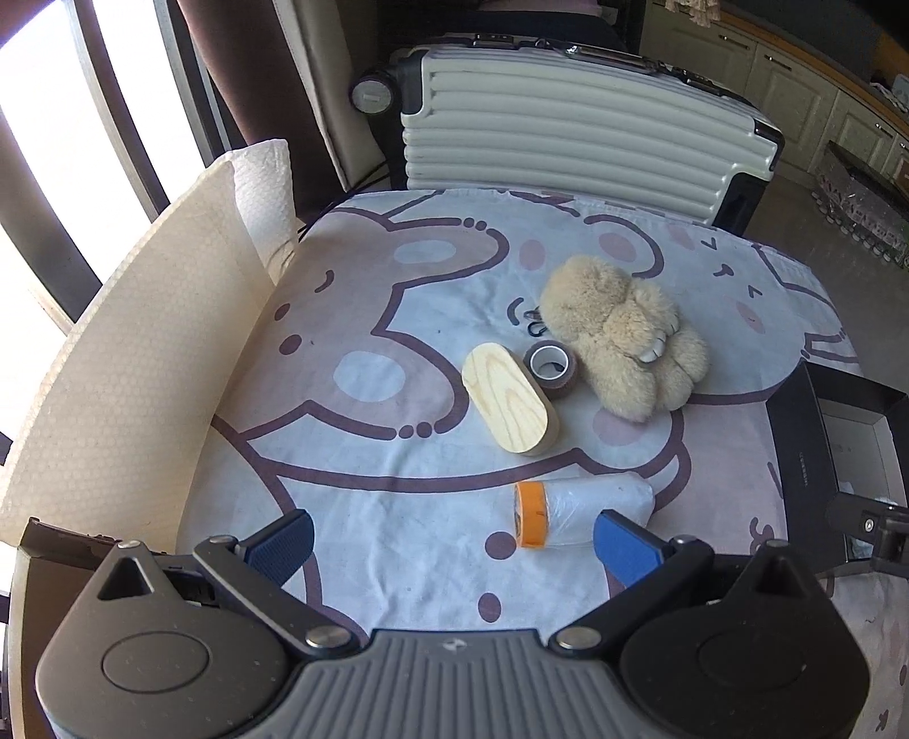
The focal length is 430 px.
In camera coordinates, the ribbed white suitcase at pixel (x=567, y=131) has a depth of 15.5 inches.
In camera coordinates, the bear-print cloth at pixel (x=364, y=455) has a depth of 12.5 inches.
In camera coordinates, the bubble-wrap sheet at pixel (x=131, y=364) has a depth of 10.0 inches.
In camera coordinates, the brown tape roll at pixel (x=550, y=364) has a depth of 13.0 inches.
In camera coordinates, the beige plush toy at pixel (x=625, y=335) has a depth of 11.4 inches.
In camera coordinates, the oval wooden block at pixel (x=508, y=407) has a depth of 11.7 inches.
